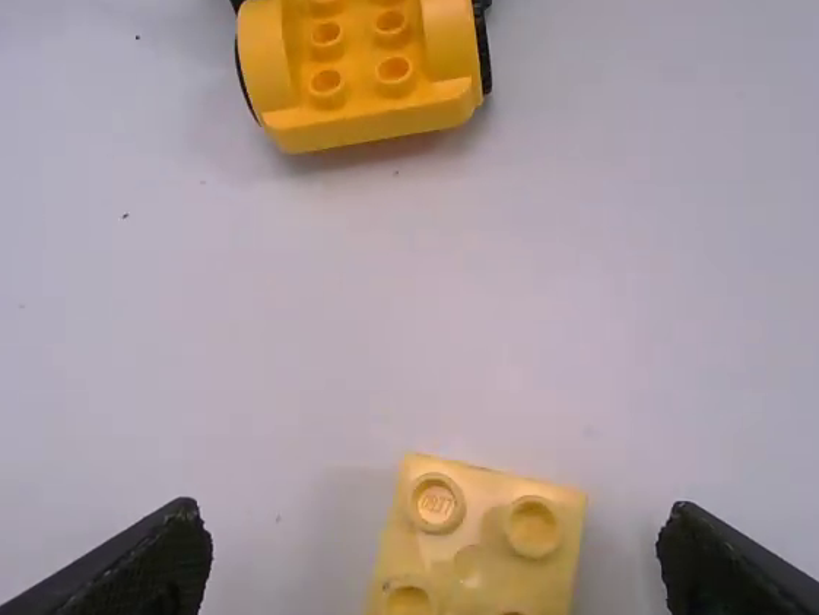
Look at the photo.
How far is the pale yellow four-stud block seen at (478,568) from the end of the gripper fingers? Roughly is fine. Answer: Approx. 1cm.
